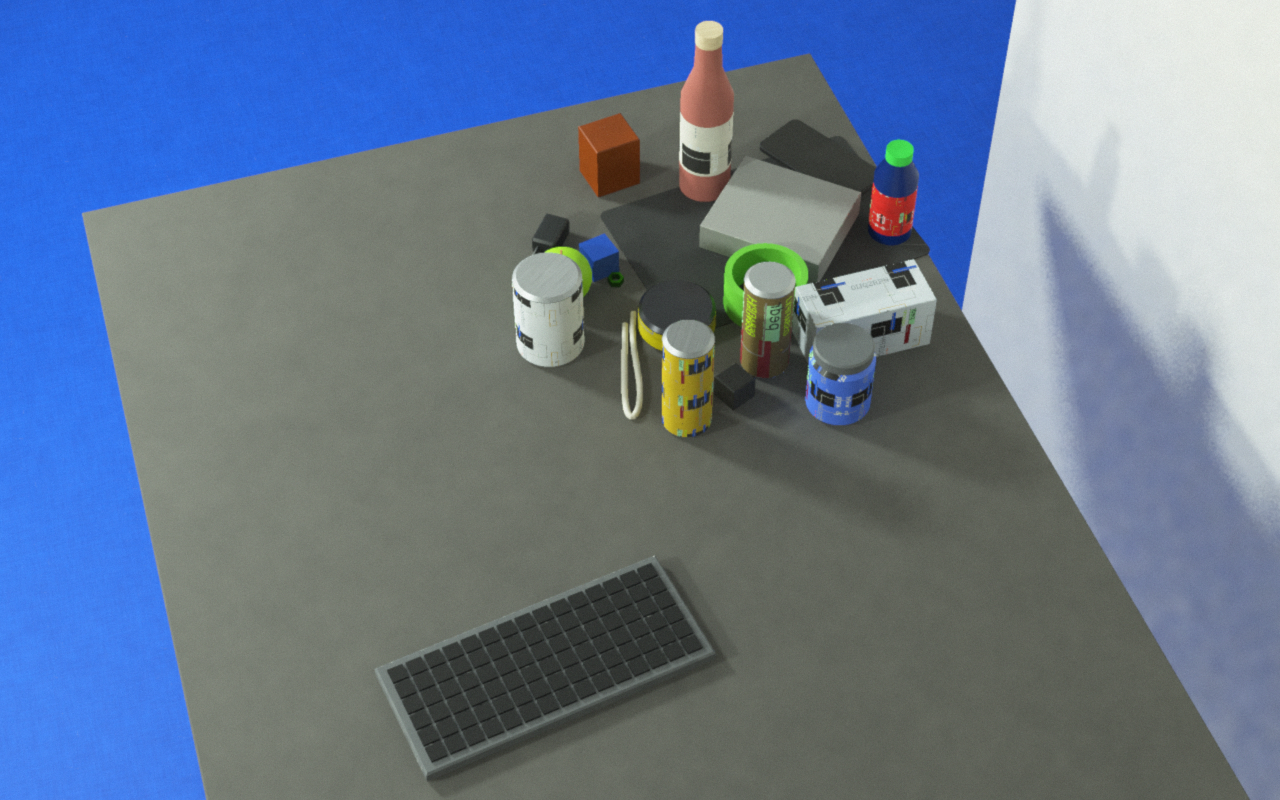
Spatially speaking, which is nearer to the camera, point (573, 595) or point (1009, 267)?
point (573, 595)

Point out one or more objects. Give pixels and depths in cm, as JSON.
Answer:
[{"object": "bottle", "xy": [894, 195], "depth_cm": 224.6}, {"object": "cube", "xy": [734, 386], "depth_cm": 213.0}]

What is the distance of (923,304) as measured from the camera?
2155 mm

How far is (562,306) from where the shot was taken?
2.117 metres

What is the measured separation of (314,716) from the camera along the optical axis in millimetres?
1905

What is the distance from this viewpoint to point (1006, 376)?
2934 millimetres

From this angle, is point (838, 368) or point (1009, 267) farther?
point (1009, 267)

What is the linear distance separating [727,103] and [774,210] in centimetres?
13.5

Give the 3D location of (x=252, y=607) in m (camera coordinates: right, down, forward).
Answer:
(-0.383, 0.205, 1.986)

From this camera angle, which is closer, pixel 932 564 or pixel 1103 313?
pixel 932 564

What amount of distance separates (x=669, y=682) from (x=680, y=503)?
216 millimetres

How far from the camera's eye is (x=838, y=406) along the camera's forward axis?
2.105 m

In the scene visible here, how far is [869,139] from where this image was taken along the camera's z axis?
3.709 m

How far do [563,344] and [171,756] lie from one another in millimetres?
1083

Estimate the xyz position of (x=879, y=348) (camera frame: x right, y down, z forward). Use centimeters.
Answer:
(26.1, -5.6, 218.8)

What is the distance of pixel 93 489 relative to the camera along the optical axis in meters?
3.185

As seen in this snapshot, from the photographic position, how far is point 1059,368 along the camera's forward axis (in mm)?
2744

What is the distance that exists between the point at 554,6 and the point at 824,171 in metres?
1.710
